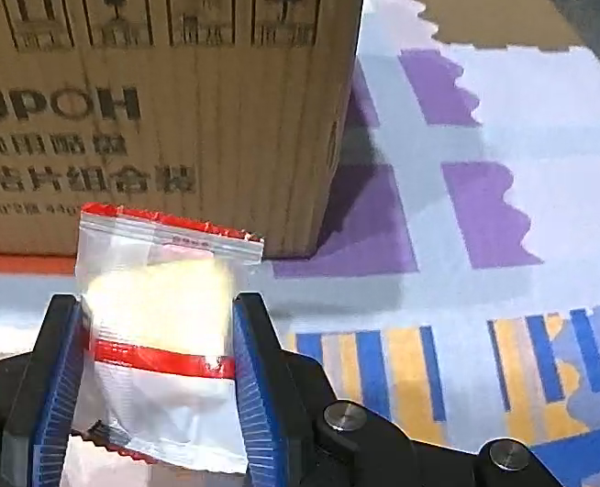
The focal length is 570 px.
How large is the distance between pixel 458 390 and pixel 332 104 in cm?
12.0

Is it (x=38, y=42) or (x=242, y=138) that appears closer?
(x=38, y=42)

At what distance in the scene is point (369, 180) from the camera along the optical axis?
26.6 cm

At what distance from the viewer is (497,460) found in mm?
78

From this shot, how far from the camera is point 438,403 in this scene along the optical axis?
0.674 ft

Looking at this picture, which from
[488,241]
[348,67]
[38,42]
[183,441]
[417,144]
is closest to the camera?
[183,441]

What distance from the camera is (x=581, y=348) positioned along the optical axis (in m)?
0.224

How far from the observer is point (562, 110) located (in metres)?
0.313

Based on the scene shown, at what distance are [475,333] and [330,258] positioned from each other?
69mm

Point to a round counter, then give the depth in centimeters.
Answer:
(561, 170), 28.4 centimeters

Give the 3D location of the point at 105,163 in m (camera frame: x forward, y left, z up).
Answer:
(0.173, 0.062, 0.025)

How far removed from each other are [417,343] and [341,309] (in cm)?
3.4

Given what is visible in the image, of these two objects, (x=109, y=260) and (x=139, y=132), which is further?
(x=139, y=132)

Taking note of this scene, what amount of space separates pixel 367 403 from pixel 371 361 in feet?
0.055

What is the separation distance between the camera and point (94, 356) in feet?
0.368

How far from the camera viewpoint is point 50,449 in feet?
0.251

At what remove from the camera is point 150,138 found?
16.5cm

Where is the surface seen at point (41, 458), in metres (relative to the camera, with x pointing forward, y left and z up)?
(0.071, 0.034, -0.032)
